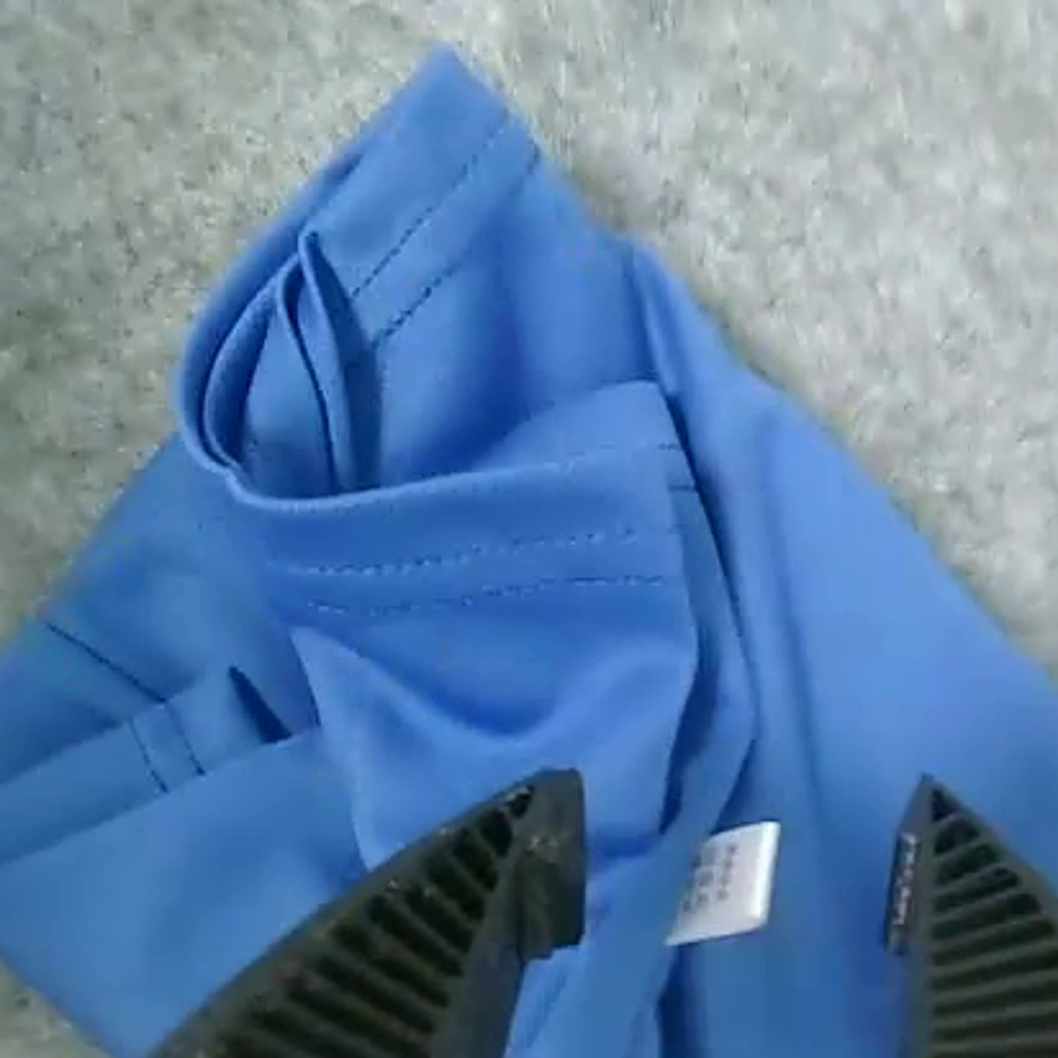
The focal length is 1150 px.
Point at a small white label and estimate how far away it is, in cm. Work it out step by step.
Position in the image: (720, 887)
Edges: (713, 939), (755, 824)
Size in pixels = √((755 - 713)² + (939 - 824)²) = 122 px
Physical size ≈ 1.9 cm
Depth = focal length × physical size / size in pixels = 1150 × 1.9 / 122 = 17.9 cm
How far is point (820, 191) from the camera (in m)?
0.20
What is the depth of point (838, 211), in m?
0.20
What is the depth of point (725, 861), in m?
0.18
